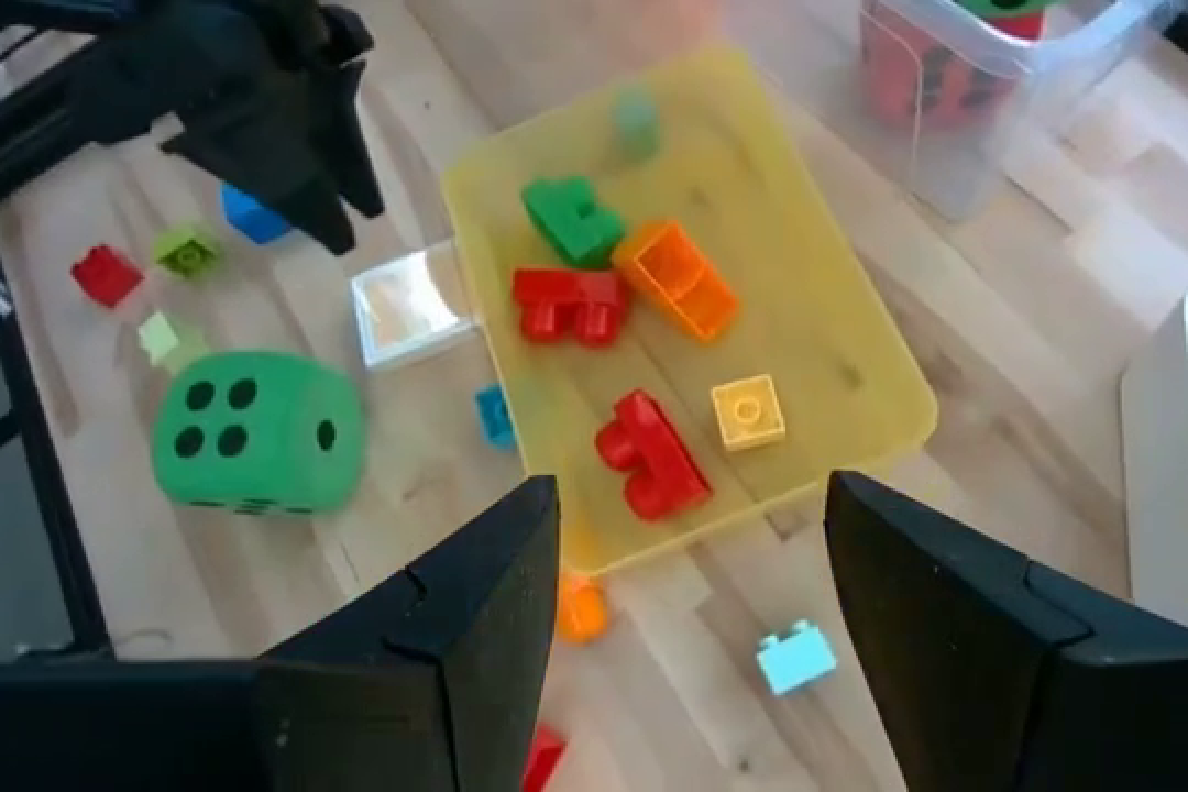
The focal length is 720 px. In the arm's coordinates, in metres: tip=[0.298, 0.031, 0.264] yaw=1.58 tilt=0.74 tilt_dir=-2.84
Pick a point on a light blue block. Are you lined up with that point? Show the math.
Light blue block: at (797, 658)
Where the gripper would land if it went straight down: (799, 609)
Error right in the image ≈ -0.001 m
Error up in the image ≈ -0.023 m
Image right, in the arm's axes = (cos(yaw), sin(yaw)) = (cos(1.58), sin(1.58)) = (-0.009, 1.000)
Image up, in the arm's axes = (-sin(yaw), cos(yaw)) = (-1.000, -0.009)
Move = error right × image right + error up × image up = -0.001 × (-0.009, 1.000) + (-0.023) × (-1.000, -0.009) = (0.023, -0.001) m
Target = tip + move = (0.298, 0.031) + (0.023, -0.001) = (0.321, 0.030) m
Length of the move = √(0.023² + (-0.001)²) = 0.023 m
Lined up (within 0.02 m)? 0.023 ≥ 0.02, so no
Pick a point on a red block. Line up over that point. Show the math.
Red block: at (639, 447)
Where the gripper would land if it went straight down: (799, 609)
Error right in the image ≈ -0.074 m
Error up in the image ≈ 0.079 m
Image right, in the arm's axes = (cos(yaw), sin(yaw)) = (cos(1.58), sin(1.58)) = (-0.009, 1.000)
Image up, in the arm's axes = (-sin(yaw), cos(yaw)) = (-1.000, -0.009)
Move = error right × image right + error up × image up = -0.074 × (-0.009, 1.000) + 0.079 × (-1.000, -0.009) = (-0.078, -0.075) m
Target = tip + move = (0.298, 0.031) + (-0.078, -0.075) = (0.220, -0.044) m
Length of the move = √((-0.078)² + (-0.075)²) = 0.108 m
Already lined up (within 0.02 m)? 0.108 ≥ 0.02, so no
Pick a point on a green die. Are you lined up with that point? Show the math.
Green die: at (258, 427)
Where the gripper would land if it went straight down: (799, 609)
Error right in the image ≈ -0.257 m
Error up in the image ≈ 0.084 m
Image right, in the arm's axes = (cos(yaw), sin(yaw)) = (cos(1.58), sin(1.58)) = (-0.009, 1.000)
Image up, in the arm's axes = (-sin(yaw), cos(yaw)) = (-1.000, -0.009)
Move = error right × image right + error up × image up = -0.257 × (-0.009, 1.000) + 0.084 × (-1.000, -0.009) = (-0.082, -0.258) m
Target = tip + move = (0.298, 0.031) + (-0.082, -0.258) = (0.216, -0.227) m
Length of the move = √((-0.082)² + (-0.258)²) = 0.271 m
Lined up (within 0.02 m)? 0.271 ≥ 0.02, so no
